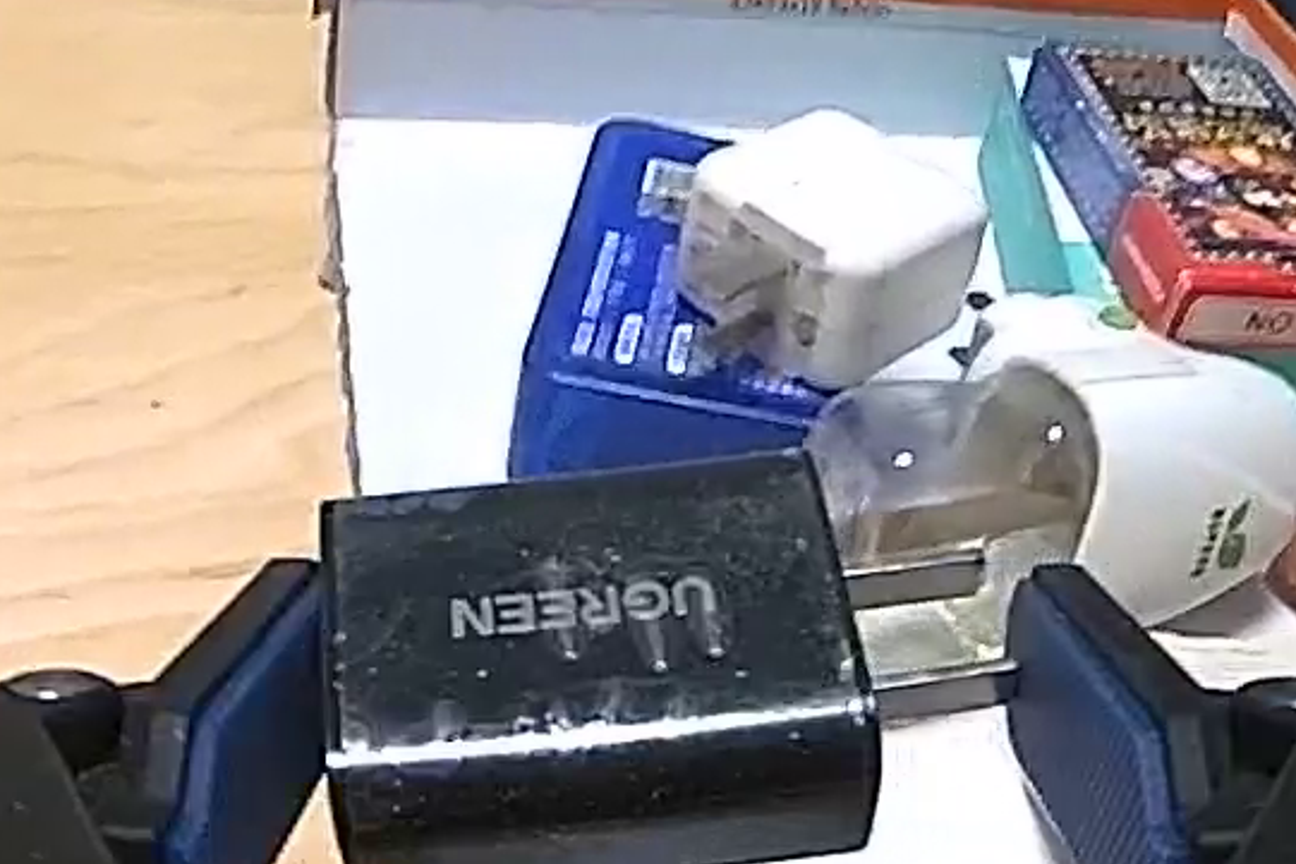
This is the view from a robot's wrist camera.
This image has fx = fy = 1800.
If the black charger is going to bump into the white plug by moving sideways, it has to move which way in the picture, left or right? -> right
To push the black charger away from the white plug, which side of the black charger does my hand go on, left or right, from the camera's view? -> right
